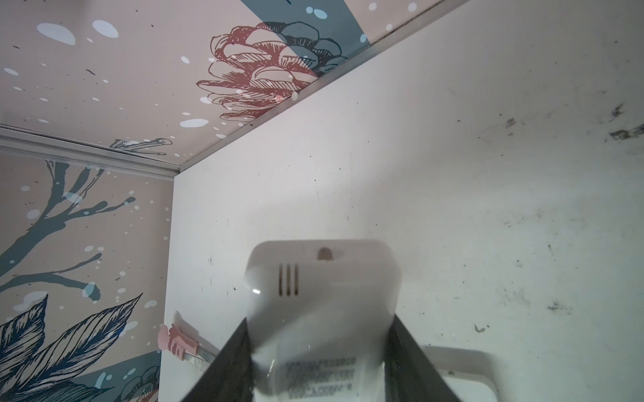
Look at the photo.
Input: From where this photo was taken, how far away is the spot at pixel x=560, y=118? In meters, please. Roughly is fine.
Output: 0.16 meters
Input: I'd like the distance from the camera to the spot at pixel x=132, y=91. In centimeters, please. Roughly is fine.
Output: 38 centimeters
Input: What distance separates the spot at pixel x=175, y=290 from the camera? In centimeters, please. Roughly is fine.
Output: 54 centimeters
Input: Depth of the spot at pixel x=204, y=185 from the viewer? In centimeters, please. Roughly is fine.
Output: 51 centimeters
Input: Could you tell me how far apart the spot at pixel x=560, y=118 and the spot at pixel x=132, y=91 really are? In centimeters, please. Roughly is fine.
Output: 54 centimeters
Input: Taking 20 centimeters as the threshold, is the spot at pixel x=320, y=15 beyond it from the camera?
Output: yes
